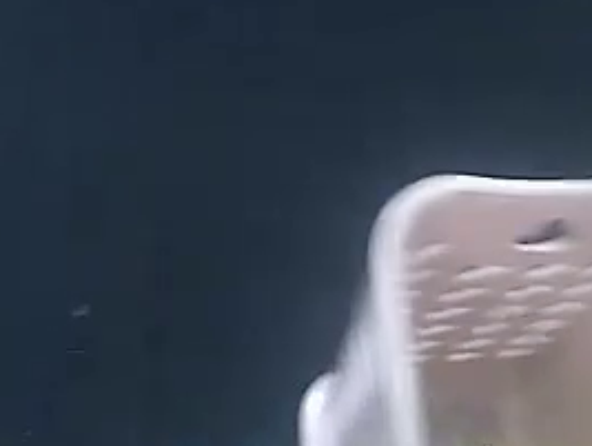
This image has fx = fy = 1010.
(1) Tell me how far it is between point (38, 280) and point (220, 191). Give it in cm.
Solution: About 6.5 cm, straight-line.
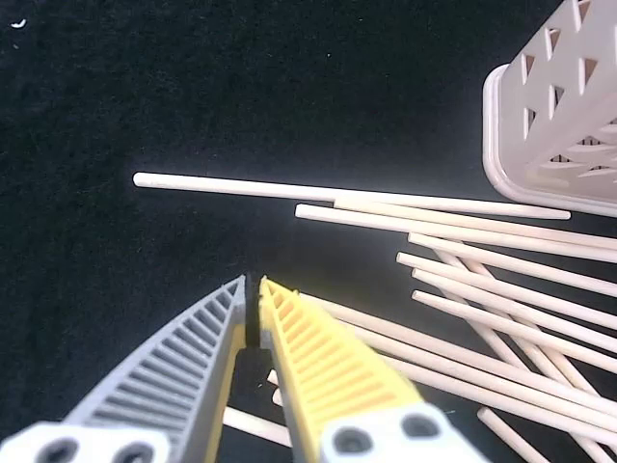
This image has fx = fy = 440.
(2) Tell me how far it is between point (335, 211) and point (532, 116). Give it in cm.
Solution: About 9.1 cm, straight-line.
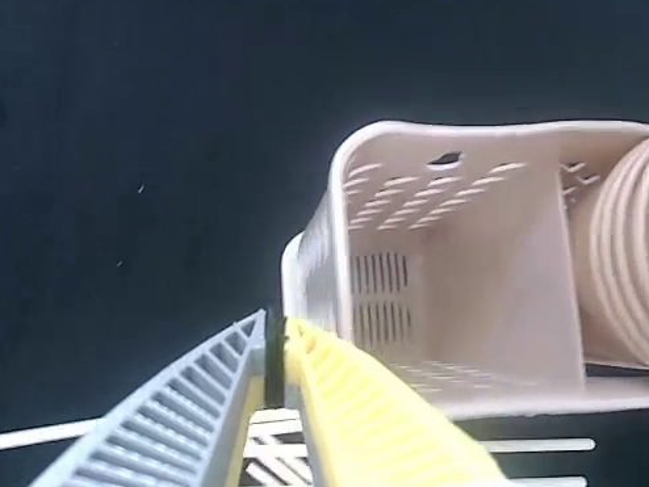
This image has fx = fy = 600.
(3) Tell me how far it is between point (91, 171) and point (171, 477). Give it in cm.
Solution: About 24.0 cm, straight-line.
